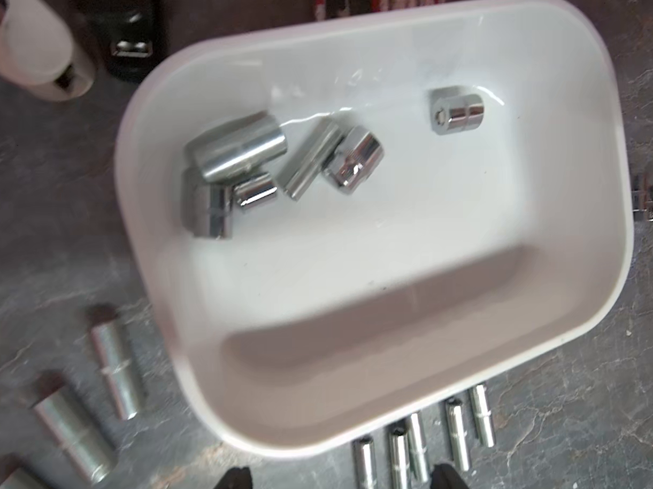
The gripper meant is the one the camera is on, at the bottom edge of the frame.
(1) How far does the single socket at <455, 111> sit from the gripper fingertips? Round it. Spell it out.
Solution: twenty-one centimetres
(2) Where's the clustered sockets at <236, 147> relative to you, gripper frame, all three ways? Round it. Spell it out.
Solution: left by five centimetres, up by six centimetres and forward by thirteen centimetres
